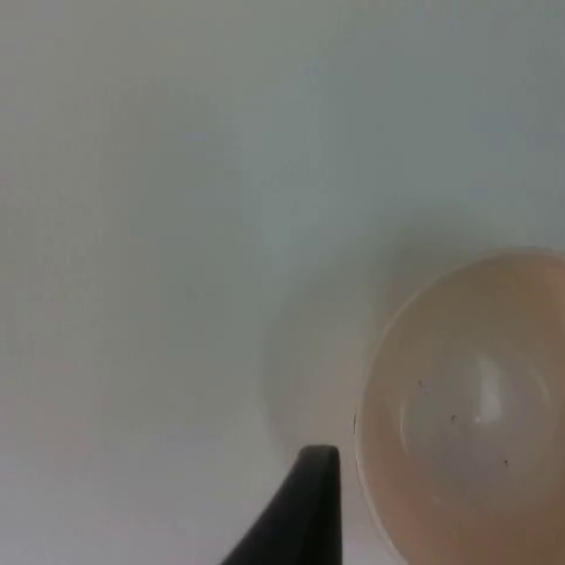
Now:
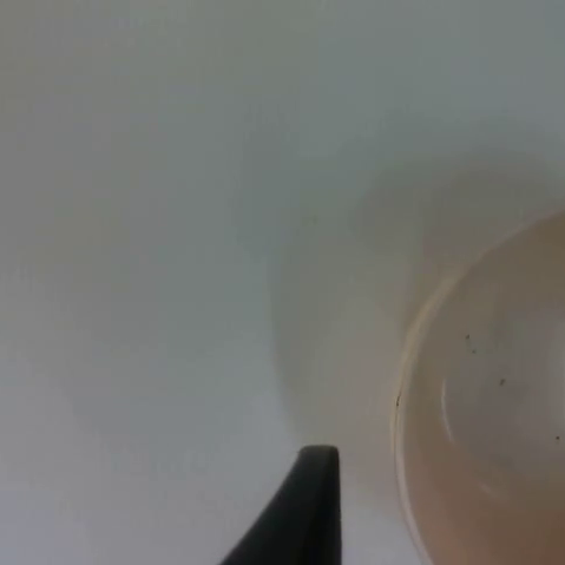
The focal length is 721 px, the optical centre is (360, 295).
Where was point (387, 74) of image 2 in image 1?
[326, 184]
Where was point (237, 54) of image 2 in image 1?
[210, 181]
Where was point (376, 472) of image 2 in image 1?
[351, 498]
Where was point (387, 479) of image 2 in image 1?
[361, 504]
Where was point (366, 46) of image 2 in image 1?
[307, 165]
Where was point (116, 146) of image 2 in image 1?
[123, 257]
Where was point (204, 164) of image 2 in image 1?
[191, 264]
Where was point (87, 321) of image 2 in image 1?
[108, 393]
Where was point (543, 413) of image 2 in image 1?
[484, 437]
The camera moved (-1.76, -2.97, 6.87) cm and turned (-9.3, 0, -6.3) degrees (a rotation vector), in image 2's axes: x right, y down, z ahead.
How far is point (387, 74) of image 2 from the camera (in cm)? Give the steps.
Same point in image 1: (326, 184)
Lens distortion: small
Without the rotation = (326, 184) rotated by (9.3, 0, 6.3) degrees = (344, 57)
Disparity in x = 344 − 387 = -43 px
Pixels from centre = 344 − 360 = -16 px
Depth = (focal length × move right − pixels from centre × move ahead) ÷ disparity = (721 × (-1.76) − (-16) × 6.87) ÷ (-43) = (-1268.96 − (-109.92)) ÷ (-43) = -1159.04 ÷ (-43) = 27.0 cm
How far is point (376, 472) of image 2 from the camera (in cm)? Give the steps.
Same point in image 1: (351, 498)
Lens distortion: small
Without the rotation = (351, 498) rotated by (9.3, 0, 6.3) degrees = (336, 374)
Disparity in y = 374 − 472 = -98 px
Pixels from centre = 374 − 295 = 79 px
Depth = (focal length × move down − pixels from centre × move ahead) ÷ disparity = (721 × (-2.97) − 79 × 6.87) ÷ (-98) = (-2141.37 − 542.73) ÷ (-98) = -2684.1 ÷ (-98) = 27.4 cm
